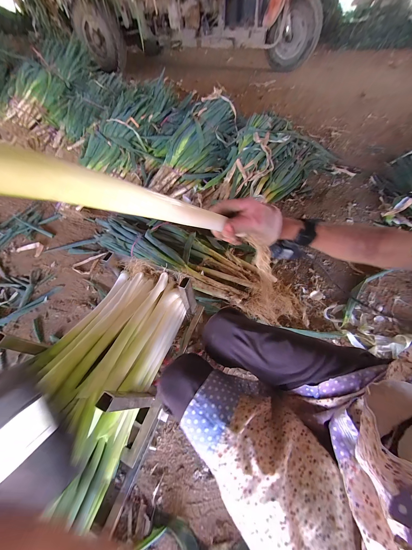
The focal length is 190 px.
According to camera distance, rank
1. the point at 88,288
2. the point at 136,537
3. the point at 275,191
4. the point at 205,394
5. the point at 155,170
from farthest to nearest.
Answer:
the point at 155,170 → the point at 275,191 → the point at 88,288 → the point at 136,537 → the point at 205,394

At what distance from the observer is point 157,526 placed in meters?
0.544

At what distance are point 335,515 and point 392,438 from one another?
175 millimetres

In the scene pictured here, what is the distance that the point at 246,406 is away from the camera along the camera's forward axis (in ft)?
0.996

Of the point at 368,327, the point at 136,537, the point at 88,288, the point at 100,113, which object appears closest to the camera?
the point at 136,537

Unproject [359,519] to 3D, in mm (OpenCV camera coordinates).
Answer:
(180, 287, 228)

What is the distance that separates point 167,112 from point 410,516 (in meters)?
1.924

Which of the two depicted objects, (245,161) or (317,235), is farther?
(245,161)

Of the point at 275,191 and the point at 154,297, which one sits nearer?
the point at 154,297

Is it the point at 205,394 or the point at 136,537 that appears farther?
the point at 136,537

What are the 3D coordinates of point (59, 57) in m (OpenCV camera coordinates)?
(-1.175, -1.742, 1.555)

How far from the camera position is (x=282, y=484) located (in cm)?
25.0

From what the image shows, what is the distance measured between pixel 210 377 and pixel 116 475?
60.1 centimetres

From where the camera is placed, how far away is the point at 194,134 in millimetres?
1221

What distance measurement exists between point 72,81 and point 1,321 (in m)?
2.032

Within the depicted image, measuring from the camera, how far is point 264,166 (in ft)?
3.558

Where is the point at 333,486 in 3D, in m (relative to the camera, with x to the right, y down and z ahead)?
(0.177, 0.292, 0.268)

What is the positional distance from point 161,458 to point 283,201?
137.5cm

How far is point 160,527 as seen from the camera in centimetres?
54.3

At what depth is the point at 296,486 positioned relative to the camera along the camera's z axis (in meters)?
0.263

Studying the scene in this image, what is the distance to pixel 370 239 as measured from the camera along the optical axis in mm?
344

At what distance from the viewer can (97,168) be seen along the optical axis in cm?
126.5

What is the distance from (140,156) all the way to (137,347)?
53.22 inches
